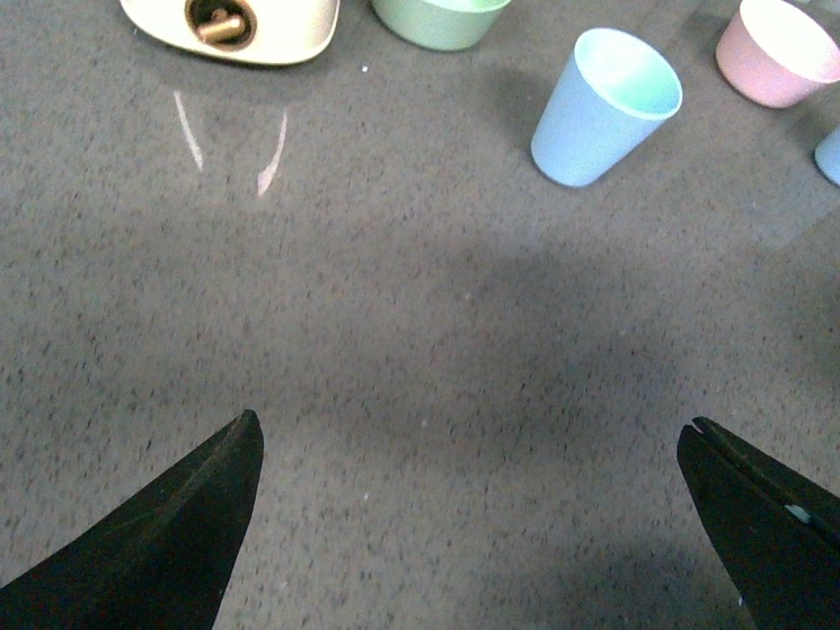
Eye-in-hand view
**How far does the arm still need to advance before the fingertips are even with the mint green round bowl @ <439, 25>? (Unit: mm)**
~358 millimeters

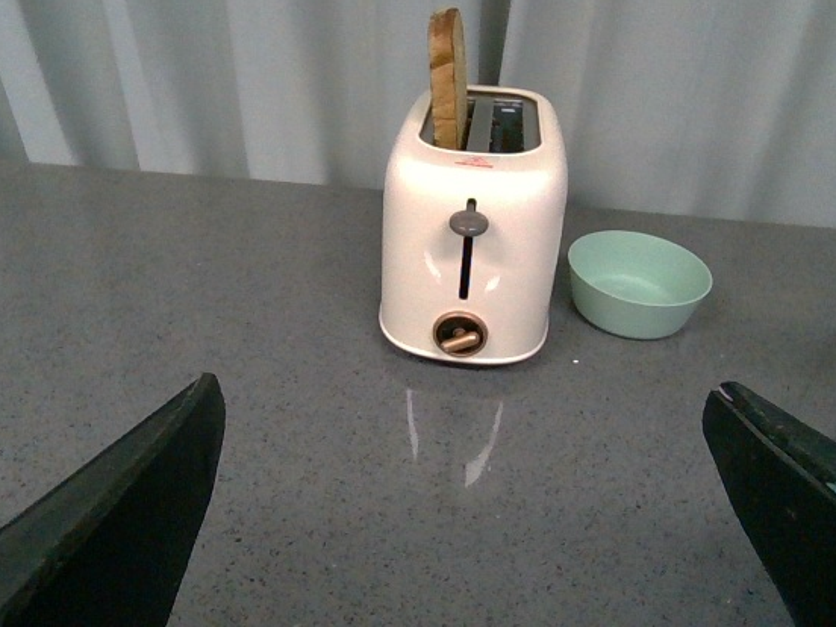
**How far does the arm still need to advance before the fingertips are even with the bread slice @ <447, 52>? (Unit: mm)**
~353 millimeters

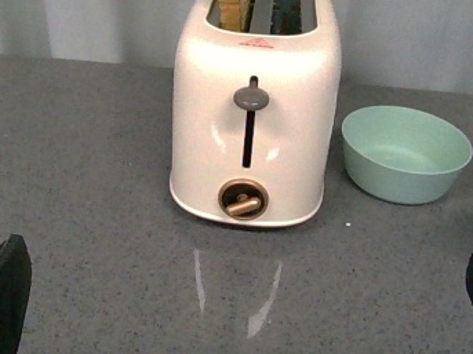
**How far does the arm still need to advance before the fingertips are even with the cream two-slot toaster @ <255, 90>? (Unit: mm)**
~261 millimeters

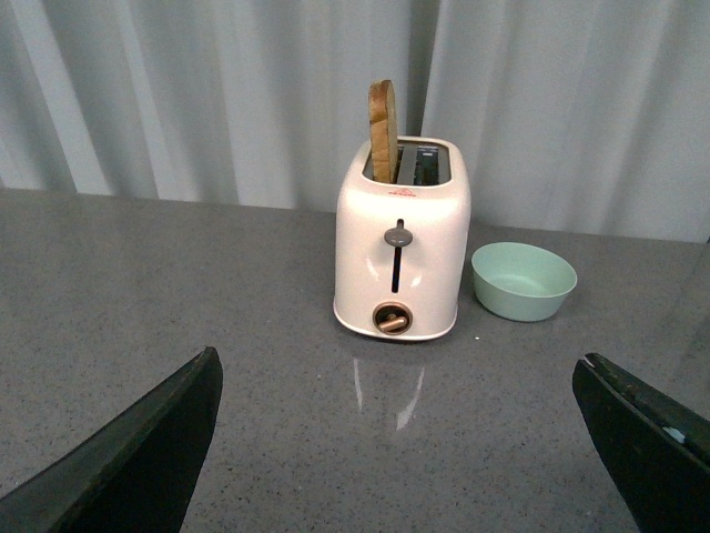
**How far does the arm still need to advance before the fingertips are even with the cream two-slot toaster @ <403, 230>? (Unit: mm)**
~260 millimeters

